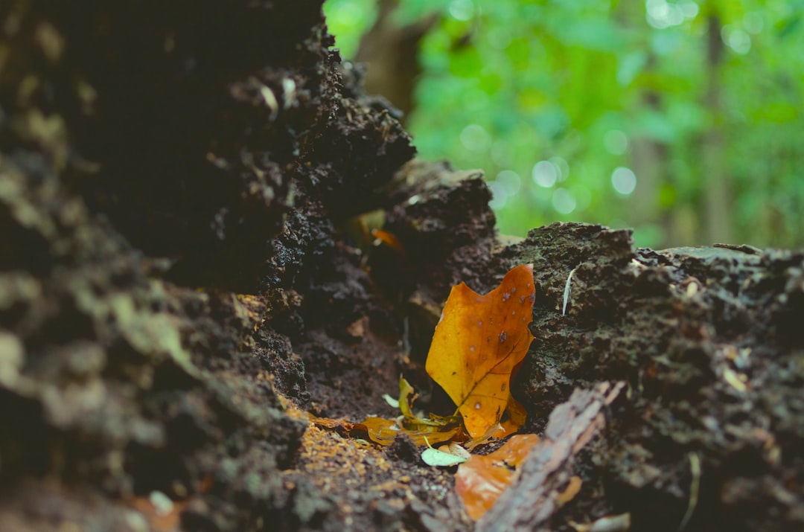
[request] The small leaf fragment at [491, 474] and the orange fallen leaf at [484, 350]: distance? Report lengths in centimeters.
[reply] ~7.7 cm.
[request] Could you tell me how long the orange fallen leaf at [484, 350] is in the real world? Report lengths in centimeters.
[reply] ~9.2 cm.
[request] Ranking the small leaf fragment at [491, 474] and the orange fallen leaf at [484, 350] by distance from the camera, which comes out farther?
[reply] The orange fallen leaf.
